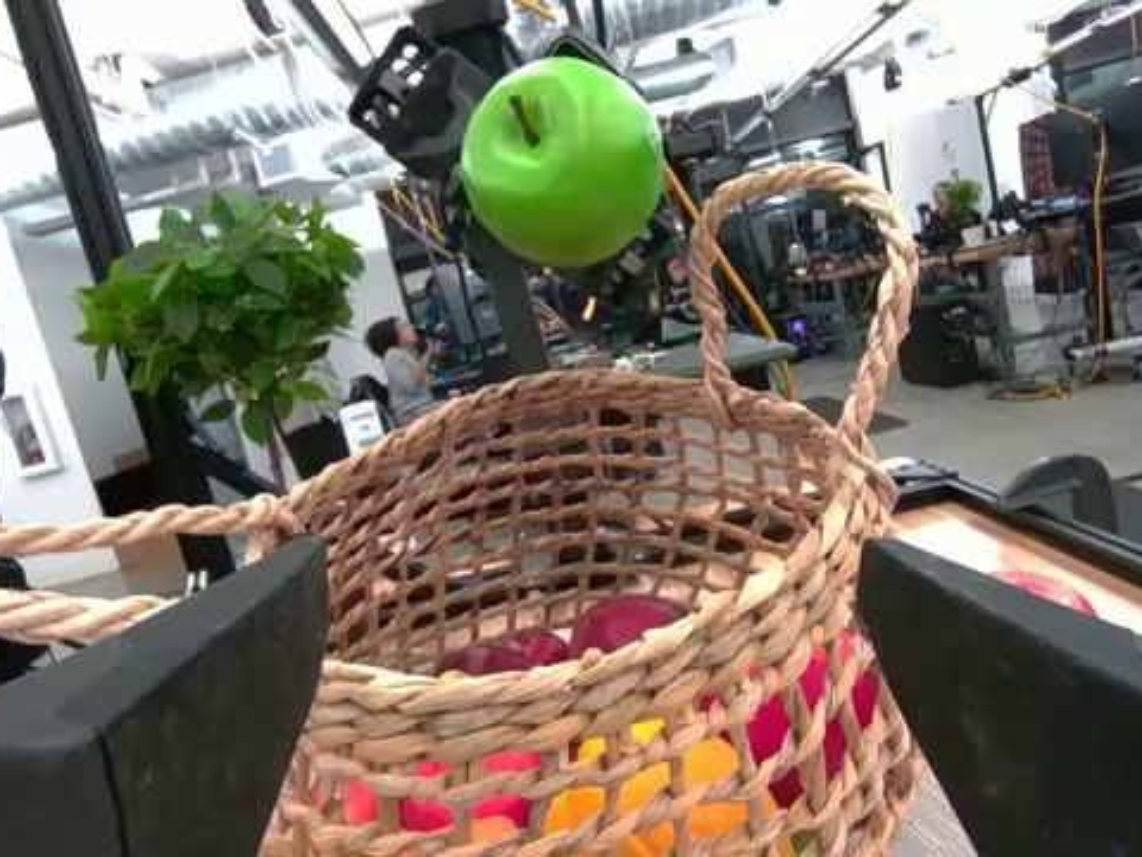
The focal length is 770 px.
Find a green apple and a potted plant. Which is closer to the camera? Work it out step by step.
Green apple: at (565, 134), depth ≈ 31.0 cm
Potted plant: at (215, 310), depth ≈ 57.6 cm
Depths: 31.0 < 57.6
Closer to the camera: green apple
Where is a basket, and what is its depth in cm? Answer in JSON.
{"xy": [584, 486], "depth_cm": 47.2}
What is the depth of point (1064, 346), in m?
3.938
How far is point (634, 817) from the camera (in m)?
0.205
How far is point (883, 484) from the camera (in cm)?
27.9
